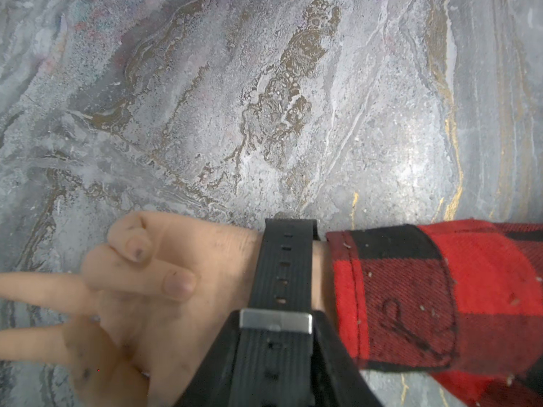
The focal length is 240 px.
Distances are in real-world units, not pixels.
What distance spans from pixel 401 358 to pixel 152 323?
0.322ft

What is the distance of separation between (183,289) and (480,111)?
195mm

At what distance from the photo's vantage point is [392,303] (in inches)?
3.54

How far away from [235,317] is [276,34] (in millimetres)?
169

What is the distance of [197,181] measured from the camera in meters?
0.163

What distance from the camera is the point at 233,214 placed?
159 mm

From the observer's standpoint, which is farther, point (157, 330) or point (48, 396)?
point (48, 396)

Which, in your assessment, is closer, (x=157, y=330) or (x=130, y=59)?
(x=157, y=330)

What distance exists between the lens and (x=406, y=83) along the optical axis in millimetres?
153

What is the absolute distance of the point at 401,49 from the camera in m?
0.155

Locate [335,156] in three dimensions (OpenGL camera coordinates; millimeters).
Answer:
(42, 29, -154)

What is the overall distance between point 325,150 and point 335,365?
0.116 metres

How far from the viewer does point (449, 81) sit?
150mm

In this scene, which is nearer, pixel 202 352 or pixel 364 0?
pixel 202 352

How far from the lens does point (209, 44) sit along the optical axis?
0.169 m

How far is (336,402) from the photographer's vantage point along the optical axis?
60 millimetres

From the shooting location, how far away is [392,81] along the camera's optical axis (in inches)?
6.05

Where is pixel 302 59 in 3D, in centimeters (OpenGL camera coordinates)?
(2.2, 9.3, -16.1)

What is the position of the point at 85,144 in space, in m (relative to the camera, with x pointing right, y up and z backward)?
(-0.131, 0.039, -0.173)

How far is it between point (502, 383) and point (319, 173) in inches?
4.69

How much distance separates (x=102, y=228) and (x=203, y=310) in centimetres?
11.1
